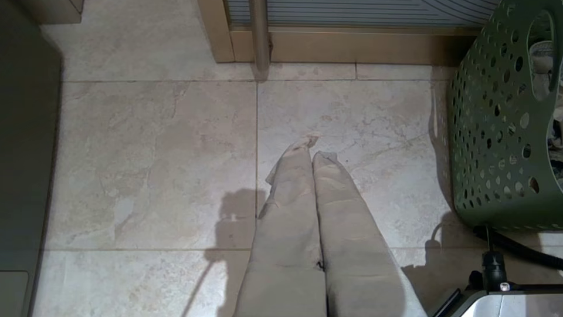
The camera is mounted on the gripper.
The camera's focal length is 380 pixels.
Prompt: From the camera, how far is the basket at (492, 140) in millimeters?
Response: 538 millimetres

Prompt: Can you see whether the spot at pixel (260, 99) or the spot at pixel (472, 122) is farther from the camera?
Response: the spot at pixel (260, 99)

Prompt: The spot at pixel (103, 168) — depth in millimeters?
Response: 740 millimetres

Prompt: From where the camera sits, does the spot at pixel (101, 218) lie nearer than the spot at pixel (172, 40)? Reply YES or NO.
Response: YES

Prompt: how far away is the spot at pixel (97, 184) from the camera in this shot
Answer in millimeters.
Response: 730 millimetres

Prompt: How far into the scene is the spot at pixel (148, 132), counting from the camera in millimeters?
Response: 766 millimetres

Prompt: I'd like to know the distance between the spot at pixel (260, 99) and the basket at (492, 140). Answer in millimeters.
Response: 436 millimetres

